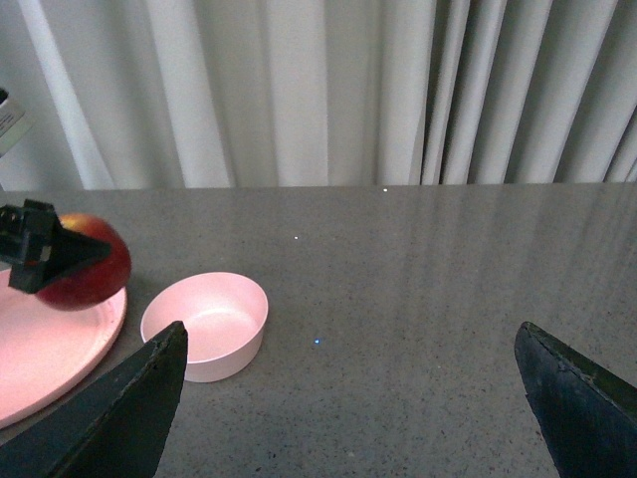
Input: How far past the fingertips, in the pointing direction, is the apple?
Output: 20.5 cm.
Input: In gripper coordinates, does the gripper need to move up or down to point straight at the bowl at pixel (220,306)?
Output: Down.
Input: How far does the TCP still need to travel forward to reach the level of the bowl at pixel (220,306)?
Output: 27.8 cm.
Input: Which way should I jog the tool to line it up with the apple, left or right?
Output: Left.
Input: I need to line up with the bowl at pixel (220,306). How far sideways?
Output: Left: 12.1 cm.
